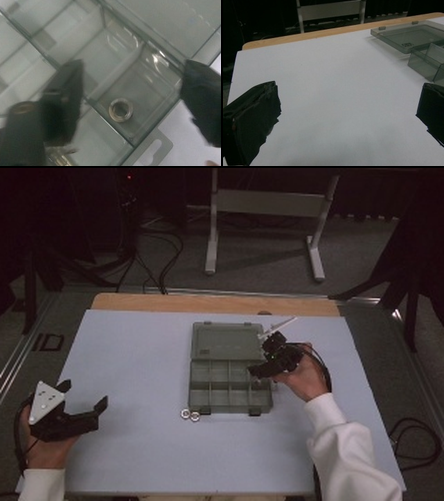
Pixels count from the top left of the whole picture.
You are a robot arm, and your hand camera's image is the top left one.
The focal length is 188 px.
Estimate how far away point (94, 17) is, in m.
0.163
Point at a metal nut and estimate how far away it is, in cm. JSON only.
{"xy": [118, 108], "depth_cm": 17.4}
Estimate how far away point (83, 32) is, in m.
0.166
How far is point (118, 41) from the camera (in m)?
0.191
